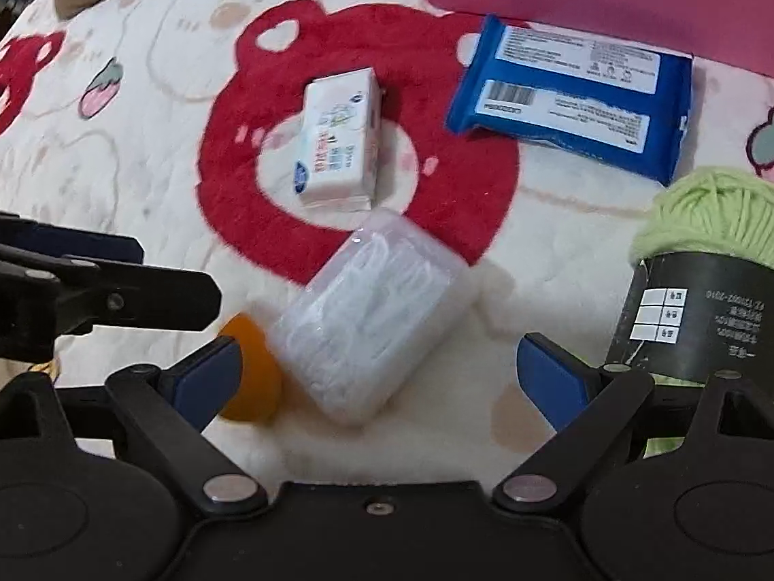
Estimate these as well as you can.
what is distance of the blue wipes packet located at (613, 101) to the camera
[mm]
234 mm
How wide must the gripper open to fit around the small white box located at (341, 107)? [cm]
4.6 cm
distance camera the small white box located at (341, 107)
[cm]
29.1 cm
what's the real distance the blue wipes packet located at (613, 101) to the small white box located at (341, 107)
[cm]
15.3 cm
